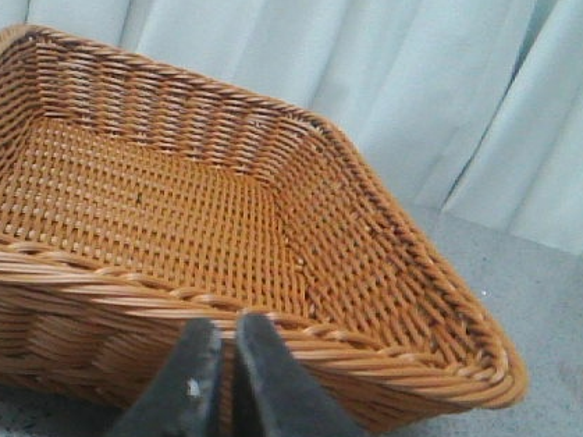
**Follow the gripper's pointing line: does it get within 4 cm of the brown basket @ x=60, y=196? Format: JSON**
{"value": false}

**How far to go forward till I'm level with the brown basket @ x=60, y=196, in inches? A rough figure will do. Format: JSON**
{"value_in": 9}

